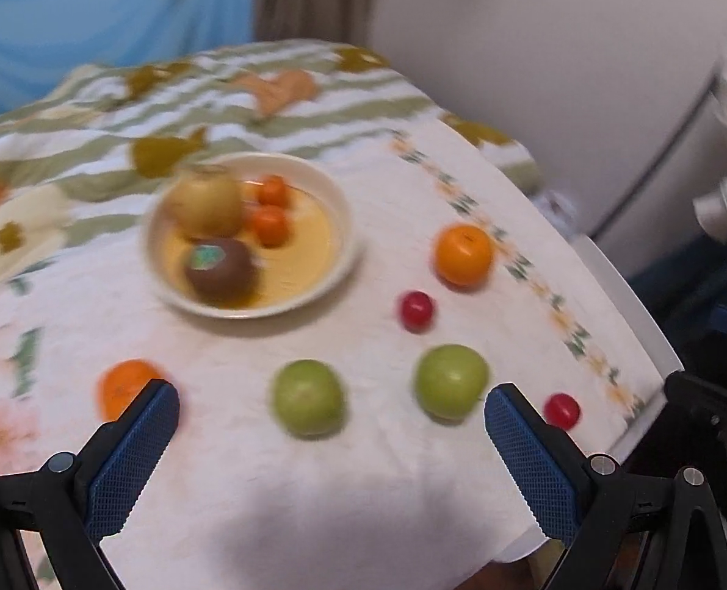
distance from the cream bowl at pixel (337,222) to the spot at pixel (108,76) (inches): 41.3
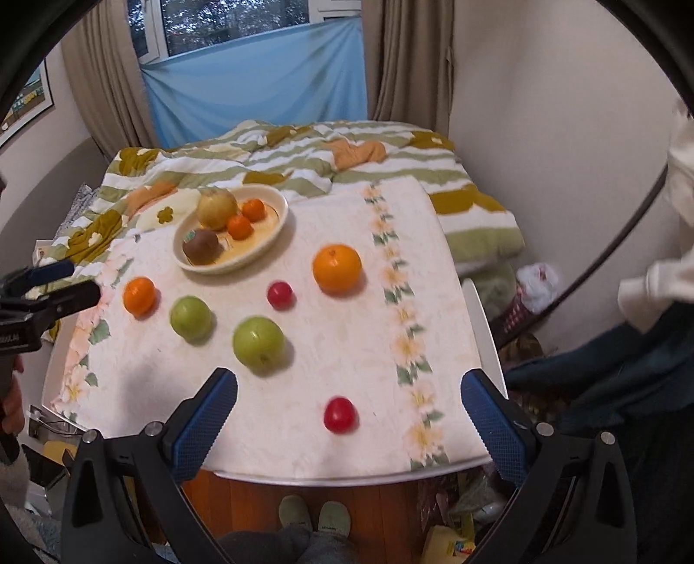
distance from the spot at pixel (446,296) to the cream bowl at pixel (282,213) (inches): 10.6
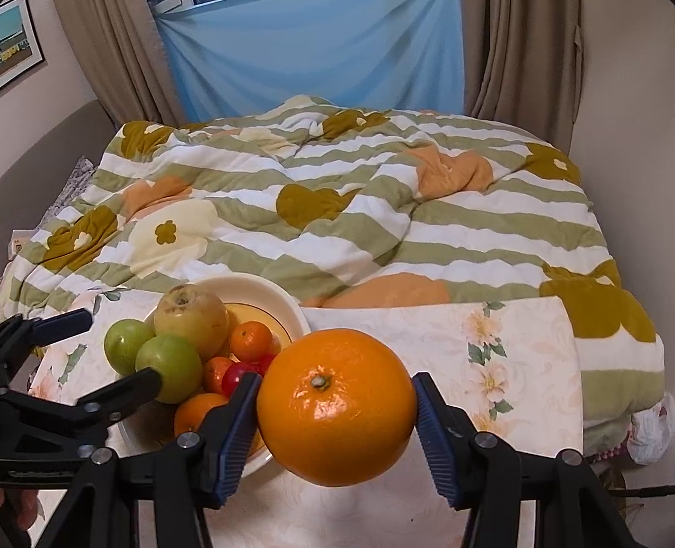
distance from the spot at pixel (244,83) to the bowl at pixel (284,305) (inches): 55.5
